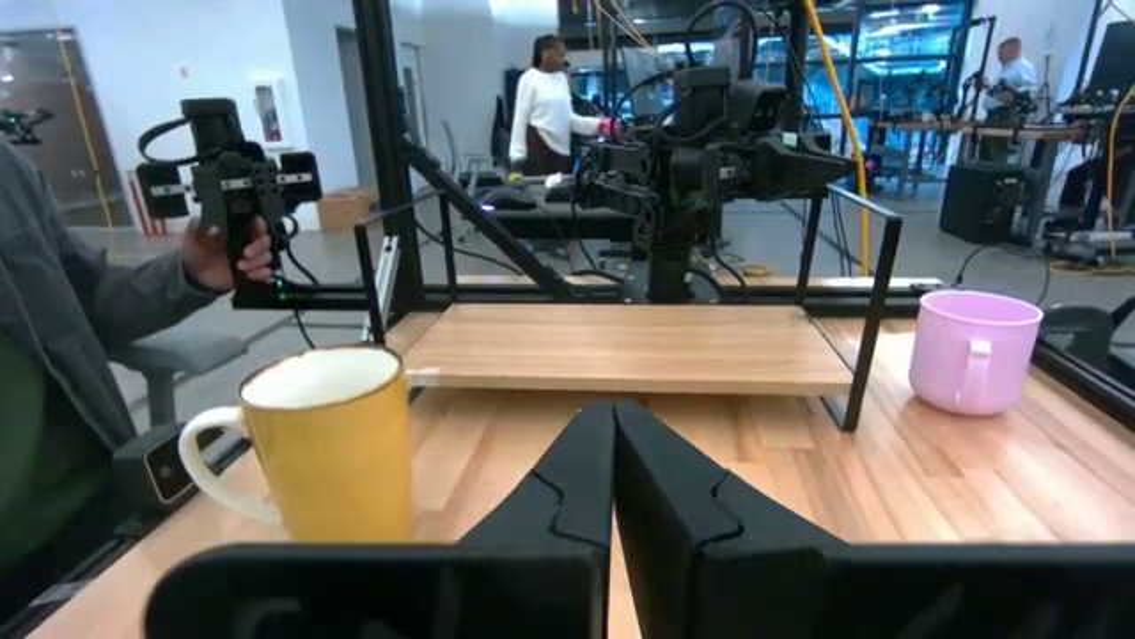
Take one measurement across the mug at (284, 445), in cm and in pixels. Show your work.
Actual size ≈ 13.2 cm
Endpoints: (179, 448), (410, 443)
Size in the image = √((410 − 179)² + (448 − 443)²) = 231 px
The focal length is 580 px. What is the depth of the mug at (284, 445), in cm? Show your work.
Depth = focal length × actual size ÷ size in the image = 580 × 13.2 ÷ 231 = 33.1 cm
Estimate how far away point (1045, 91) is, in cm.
407.2
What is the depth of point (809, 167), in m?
0.551
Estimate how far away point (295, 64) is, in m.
4.831
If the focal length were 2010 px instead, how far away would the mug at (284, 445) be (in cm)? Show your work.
Depth = focal length × actual size ÷ size in the image = 2010 × 13.2 ÷ 231 = 114.9 cm
